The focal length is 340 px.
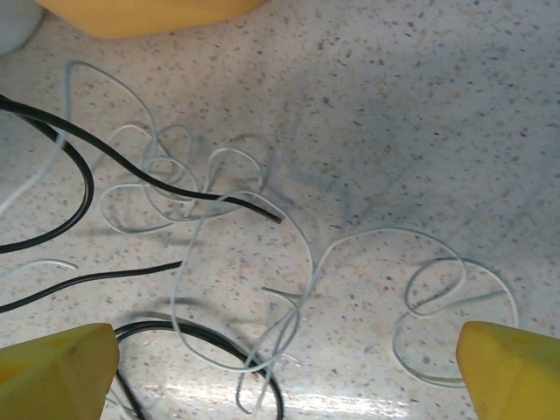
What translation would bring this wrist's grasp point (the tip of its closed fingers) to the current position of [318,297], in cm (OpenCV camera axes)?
(1.8, 1.0, 8.9)

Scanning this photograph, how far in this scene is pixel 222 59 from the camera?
0.198 m

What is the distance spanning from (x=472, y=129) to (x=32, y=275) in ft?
0.892

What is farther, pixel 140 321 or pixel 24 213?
pixel 24 213

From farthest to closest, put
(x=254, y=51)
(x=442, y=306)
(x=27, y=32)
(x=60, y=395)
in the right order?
(x=27, y=32) > (x=254, y=51) > (x=442, y=306) > (x=60, y=395)

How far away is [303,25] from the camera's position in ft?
0.624

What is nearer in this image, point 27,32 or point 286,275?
point 286,275

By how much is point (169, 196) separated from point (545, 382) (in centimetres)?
18.3

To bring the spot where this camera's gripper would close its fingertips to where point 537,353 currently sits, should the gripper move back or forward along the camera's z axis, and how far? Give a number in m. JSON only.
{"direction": "back", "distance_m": 0.023}

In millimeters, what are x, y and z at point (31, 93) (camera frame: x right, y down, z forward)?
(-164, -79, 223)

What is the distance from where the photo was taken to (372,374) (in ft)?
0.575

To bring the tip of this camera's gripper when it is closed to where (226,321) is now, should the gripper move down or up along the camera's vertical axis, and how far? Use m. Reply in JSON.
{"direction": "down", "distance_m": 0.026}

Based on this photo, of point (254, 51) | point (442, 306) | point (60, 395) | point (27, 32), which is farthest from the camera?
point (27, 32)

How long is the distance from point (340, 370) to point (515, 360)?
0.393ft

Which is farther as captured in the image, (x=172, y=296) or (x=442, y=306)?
(x=172, y=296)

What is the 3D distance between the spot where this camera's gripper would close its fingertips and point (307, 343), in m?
0.097

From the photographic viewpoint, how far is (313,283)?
0.601ft

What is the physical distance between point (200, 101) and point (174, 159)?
3.7 centimetres

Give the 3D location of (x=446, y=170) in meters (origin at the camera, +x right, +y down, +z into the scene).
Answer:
(0.084, -0.022, 0.173)

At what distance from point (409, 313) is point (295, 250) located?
0.066m

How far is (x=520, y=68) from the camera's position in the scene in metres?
0.168

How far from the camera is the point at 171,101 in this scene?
0.203m

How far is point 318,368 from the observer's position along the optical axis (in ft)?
0.592

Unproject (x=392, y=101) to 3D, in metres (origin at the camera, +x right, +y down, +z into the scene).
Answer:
(0.058, -0.059, 0.179)

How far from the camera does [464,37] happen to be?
0.174 m

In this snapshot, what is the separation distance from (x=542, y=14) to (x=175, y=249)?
0.226m

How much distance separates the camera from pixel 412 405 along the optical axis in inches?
6.73
